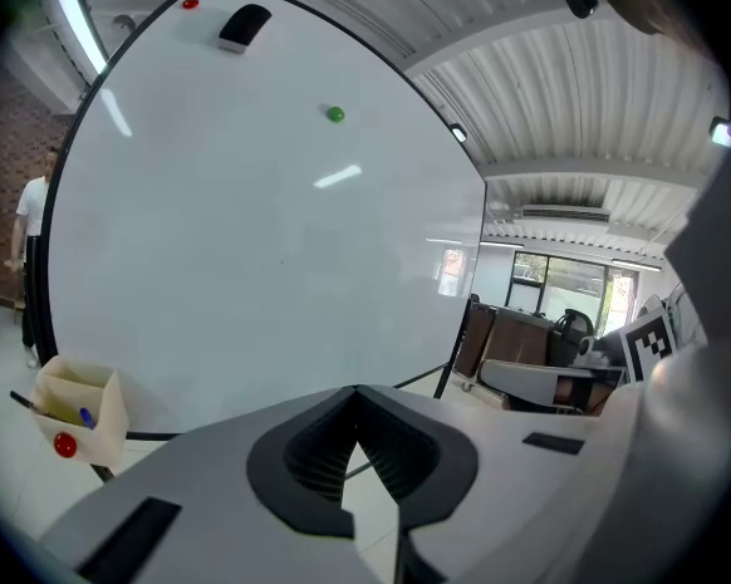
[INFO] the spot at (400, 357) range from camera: 55.2 centimetres
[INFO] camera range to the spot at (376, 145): 33.7 centimetres
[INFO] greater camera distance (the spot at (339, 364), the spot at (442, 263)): the spot at (442, 263)
